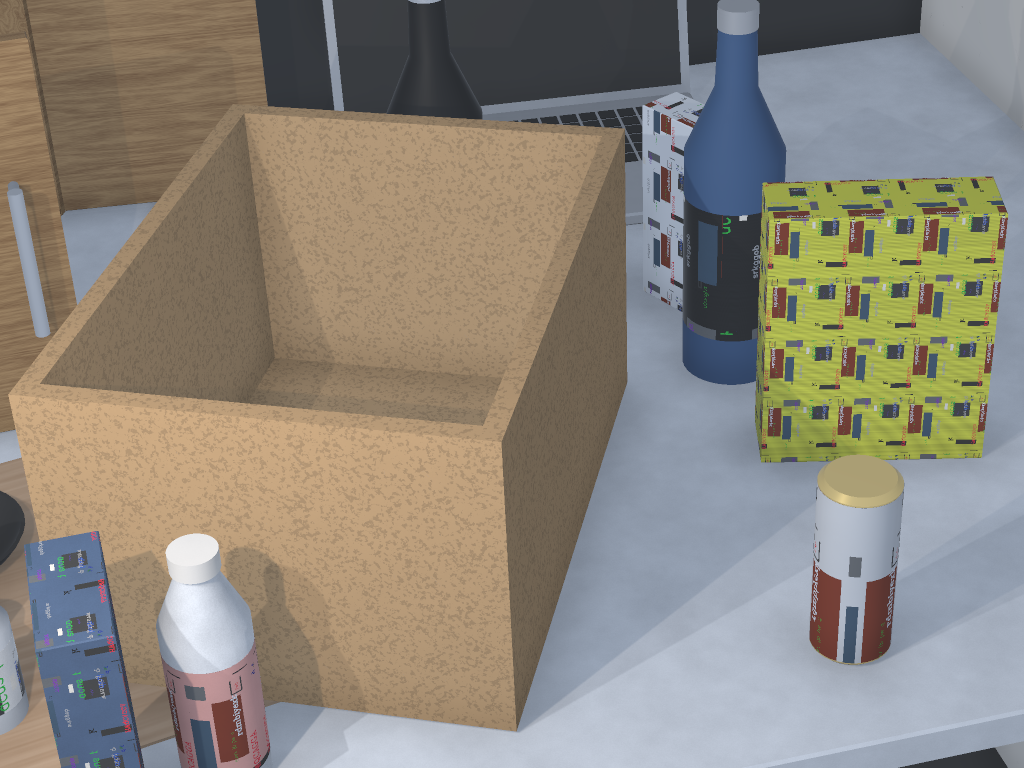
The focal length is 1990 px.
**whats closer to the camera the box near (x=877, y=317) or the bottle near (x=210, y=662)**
The bottle.

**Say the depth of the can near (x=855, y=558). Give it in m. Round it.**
1.2 m.

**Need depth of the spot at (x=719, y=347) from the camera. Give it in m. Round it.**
1.5 m.

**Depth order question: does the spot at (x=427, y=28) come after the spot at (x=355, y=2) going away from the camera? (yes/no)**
No.

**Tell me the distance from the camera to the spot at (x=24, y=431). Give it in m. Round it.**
1.2 m.

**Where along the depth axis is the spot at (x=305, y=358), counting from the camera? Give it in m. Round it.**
1.6 m.

